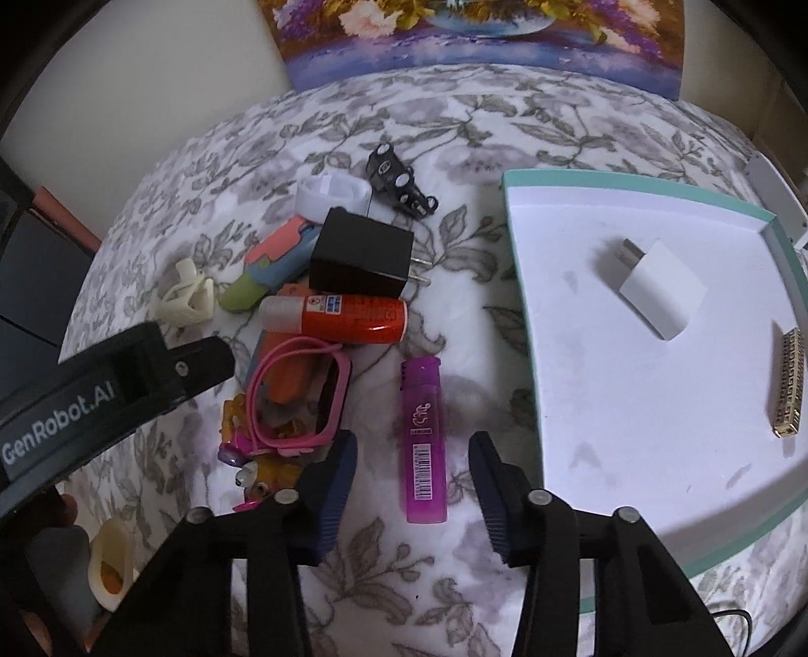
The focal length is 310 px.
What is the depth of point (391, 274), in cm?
15.4
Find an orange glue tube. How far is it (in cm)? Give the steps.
Position in the image: (349, 315)
Edge pixels: (332, 343), (333, 295)
Apparent span = sqrt((333 - 332)^2 + (343 - 295)^2) = 48 px
Real span ≈ 2.4 cm
Distance from the camera = focal length * real span / apparent span = 310 * 2.4 / 48 = 15.5 cm
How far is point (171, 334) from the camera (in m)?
0.219
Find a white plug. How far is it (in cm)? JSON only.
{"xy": [656, 288], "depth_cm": 11.9}
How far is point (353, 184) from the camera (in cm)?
18.6
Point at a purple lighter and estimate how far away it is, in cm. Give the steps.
Position in the image: (422, 434)
Edge pixels: (400, 441), (443, 439)
Apparent span = sqrt((443 - 400)^2 + (441 - 439)^2) = 43 px
Real span ≈ 2.0 cm
Distance from the camera = focal length * real span / apparent span = 310 * 2.0 / 43 = 14.4 cm
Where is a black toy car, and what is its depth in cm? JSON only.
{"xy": [398, 182], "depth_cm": 16.9}
